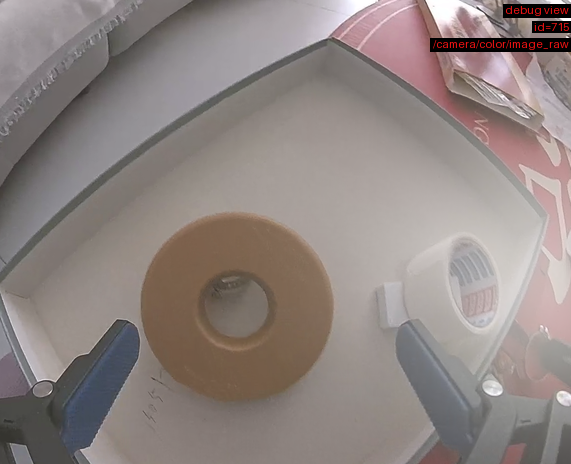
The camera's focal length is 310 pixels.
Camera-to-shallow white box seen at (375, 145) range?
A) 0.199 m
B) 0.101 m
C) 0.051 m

A) 0.199 m

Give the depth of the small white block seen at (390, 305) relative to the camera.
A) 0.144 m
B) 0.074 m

A) 0.144 m

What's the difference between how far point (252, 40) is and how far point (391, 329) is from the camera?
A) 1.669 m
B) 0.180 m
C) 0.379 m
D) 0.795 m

D) 0.795 m

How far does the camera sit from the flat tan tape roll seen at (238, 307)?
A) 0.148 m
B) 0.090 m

A) 0.148 m

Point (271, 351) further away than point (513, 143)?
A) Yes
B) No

B) No

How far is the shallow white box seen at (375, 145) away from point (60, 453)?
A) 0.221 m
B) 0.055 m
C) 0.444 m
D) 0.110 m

A) 0.221 m

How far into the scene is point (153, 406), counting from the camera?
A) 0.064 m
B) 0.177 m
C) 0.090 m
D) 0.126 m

D) 0.126 m

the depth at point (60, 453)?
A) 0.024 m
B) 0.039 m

B) 0.039 m

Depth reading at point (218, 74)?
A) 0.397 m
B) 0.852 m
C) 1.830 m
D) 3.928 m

B) 0.852 m

